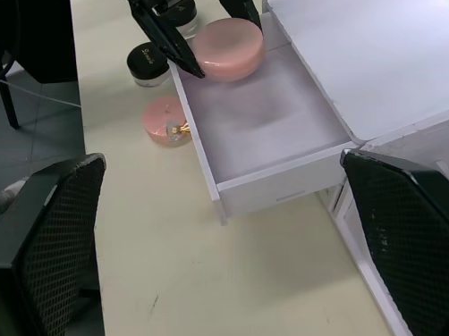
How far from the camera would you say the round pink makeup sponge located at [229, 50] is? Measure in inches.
roughly 9.9 in
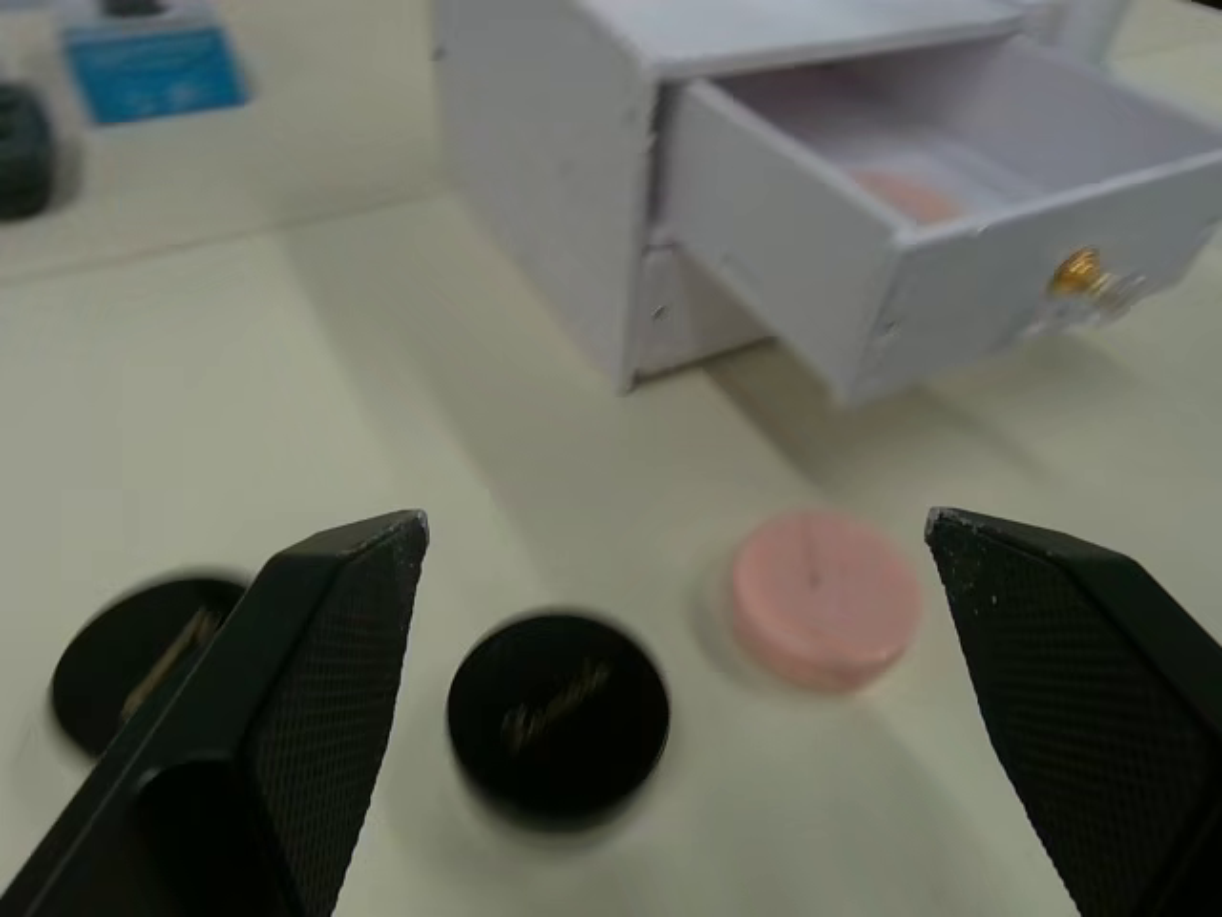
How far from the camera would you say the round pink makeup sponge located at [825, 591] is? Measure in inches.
roughly 8.6 in
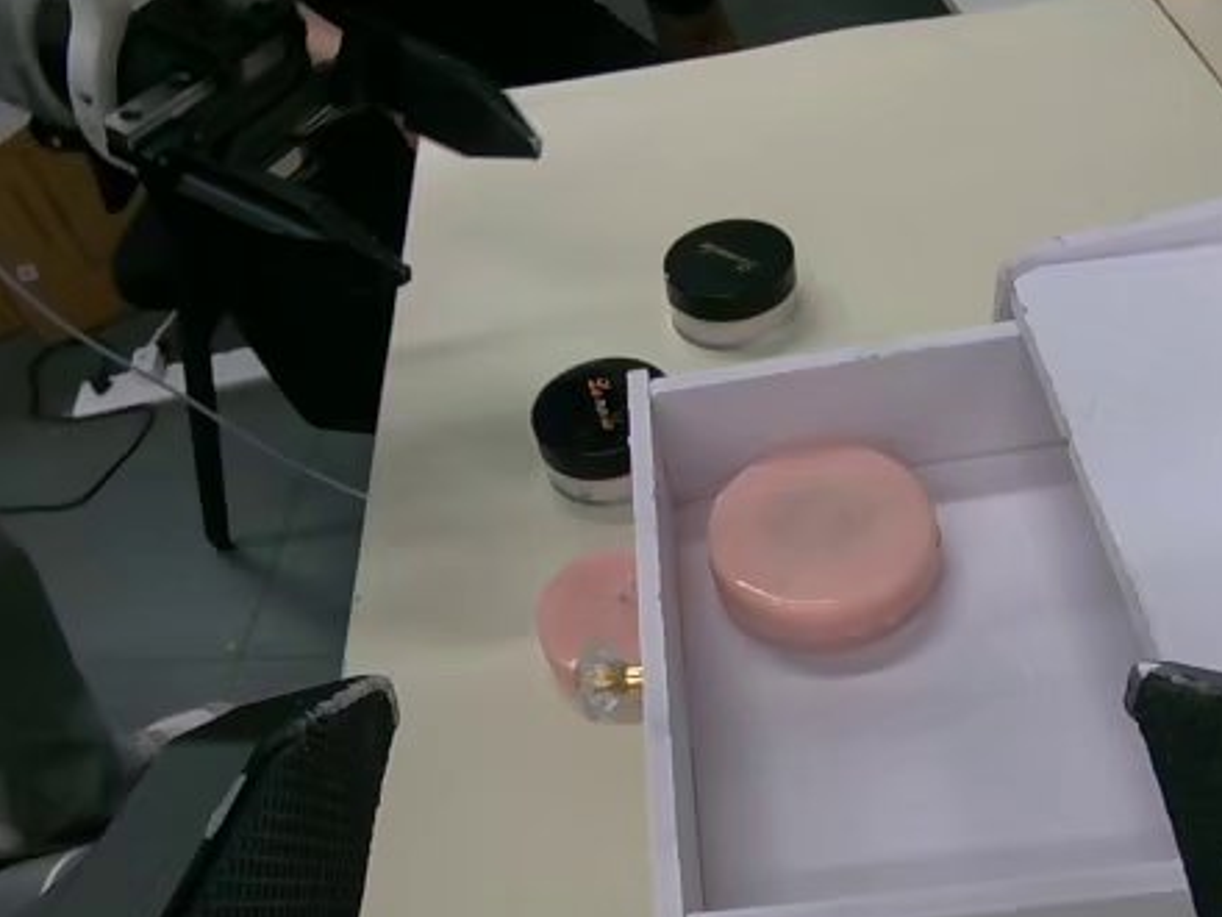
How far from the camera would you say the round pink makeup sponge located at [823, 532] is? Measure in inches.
roughly 10.0 in
